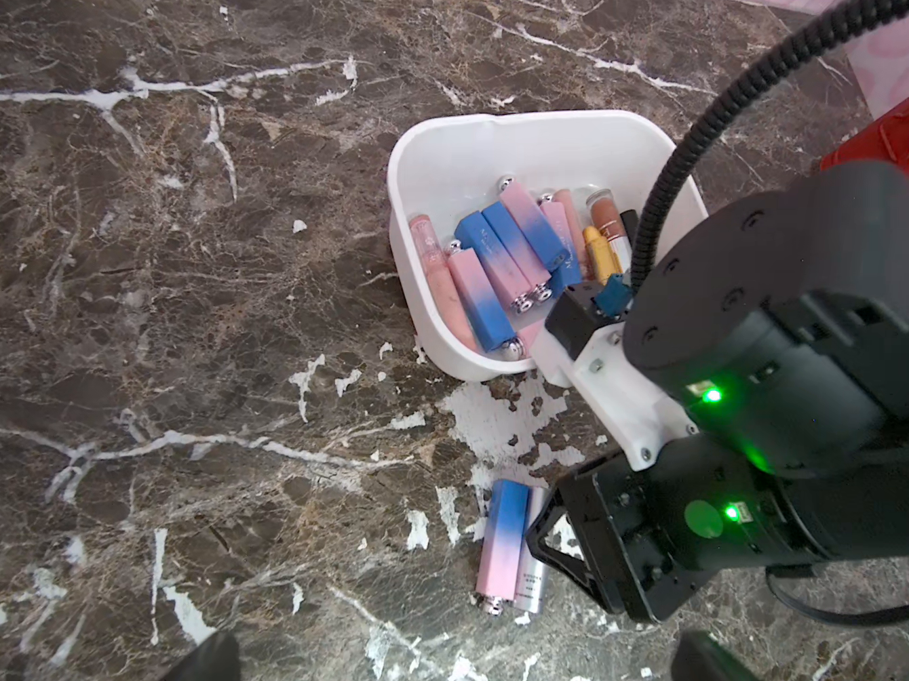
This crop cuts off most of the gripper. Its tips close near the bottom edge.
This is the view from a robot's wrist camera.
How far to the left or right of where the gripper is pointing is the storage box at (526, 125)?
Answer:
It comes to 1.9 inches right.
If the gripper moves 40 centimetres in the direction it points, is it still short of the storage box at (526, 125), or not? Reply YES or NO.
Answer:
NO.
